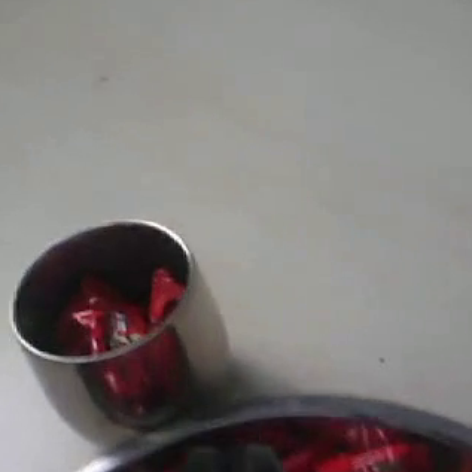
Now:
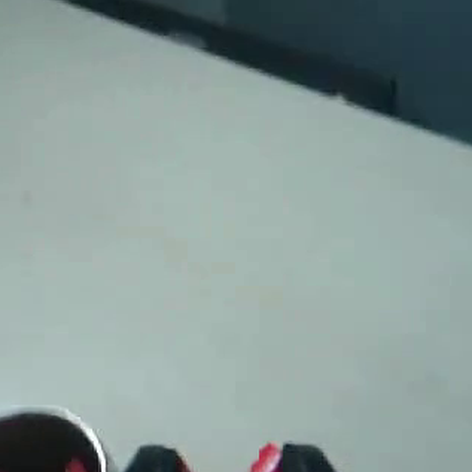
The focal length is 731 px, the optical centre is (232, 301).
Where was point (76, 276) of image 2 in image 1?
[152, 137]
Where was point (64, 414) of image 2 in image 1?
[152, 220]
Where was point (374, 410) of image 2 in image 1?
[437, 244]
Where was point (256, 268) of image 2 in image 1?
[324, 124]
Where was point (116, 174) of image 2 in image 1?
[187, 45]
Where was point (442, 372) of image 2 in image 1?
out of view
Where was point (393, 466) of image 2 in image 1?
[455, 291]
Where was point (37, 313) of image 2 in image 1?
[117, 170]
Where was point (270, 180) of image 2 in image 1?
[338, 44]
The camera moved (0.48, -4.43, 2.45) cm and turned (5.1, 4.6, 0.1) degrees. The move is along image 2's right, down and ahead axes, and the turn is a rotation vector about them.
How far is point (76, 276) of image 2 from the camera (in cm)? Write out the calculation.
In image 1: (152, 137)
Lens distortion: small
With the camera's turn undone = (152, 137) rotated by (-5.1, -4.6, -0.1) degrees = (93, 203)
Disparity in y = 203 - 276 = -73 px
Pixels from centre = 203 - 301 = -98 px
Depth = (focal length * move down - pixels from centre * move ahead) / disparity = (731 * (-4.43) - (-98) * 2.45) / (-73) = (-3238.33 - (-240.1)) / (-73) = -2998.23 / (-73) = 41.1 cm
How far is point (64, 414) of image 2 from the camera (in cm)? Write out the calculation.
In image 1: (152, 220)
Lens distortion: small
With the camera's turn undone = (152, 220) rotated by (-5.1, -4.6, -0.1) degrees = (92, 285)
Disparity in y = 285 - 414 = -129 px
Pixels from centre = 285 - 301 = -16 px
Depth = (focal length * move down - pixels from centre * move ahead) / disparity = (731 * (-4.43) - (-16) * 2.45) / (-129) = (-3238.33 - (-39.2)) / (-129) = -3199.13 / (-129) = 24.8 cm
